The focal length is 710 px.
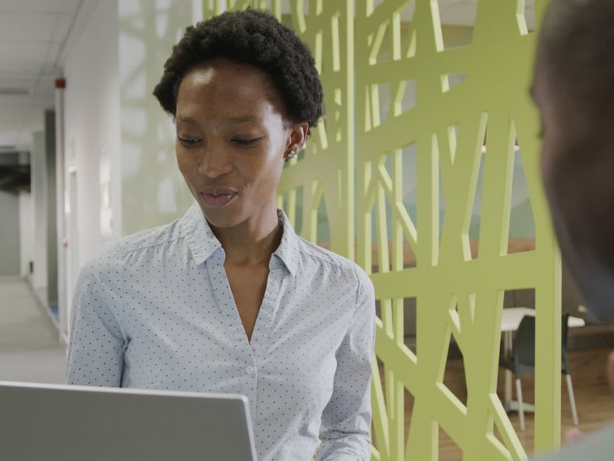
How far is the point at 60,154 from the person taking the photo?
26.7 feet

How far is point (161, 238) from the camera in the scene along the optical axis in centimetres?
125

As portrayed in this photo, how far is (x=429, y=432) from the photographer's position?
1840 mm

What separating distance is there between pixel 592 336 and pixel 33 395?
6489 millimetres

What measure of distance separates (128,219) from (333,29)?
2096mm

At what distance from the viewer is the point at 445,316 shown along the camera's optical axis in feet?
5.67

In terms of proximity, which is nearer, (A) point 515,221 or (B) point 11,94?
(A) point 515,221

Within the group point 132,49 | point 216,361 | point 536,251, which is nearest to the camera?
point 216,361

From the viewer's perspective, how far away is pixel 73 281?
677cm

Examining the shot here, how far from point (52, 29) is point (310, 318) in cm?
554

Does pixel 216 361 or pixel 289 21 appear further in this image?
pixel 289 21

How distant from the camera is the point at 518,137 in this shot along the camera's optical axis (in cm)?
144

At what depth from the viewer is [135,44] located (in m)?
4.07

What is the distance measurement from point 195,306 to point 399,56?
44.4 inches

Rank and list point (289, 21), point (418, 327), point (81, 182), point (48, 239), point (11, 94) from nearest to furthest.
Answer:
1. point (418, 327)
2. point (289, 21)
3. point (81, 182)
4. point (11, 94)
5. point (48, 239)

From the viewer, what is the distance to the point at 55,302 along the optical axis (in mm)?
10565

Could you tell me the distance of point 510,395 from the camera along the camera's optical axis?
496cm

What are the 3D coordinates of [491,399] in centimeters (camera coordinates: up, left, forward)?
(-36, -40, 156)

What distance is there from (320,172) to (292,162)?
1.27ft

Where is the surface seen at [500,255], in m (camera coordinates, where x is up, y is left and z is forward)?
(-0.05, -0.40, 1.50)

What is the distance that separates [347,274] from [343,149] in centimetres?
110

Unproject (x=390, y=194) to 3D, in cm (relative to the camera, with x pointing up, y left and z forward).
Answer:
(10, -24, 203)

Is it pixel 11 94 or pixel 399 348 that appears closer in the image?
pixel 399 348
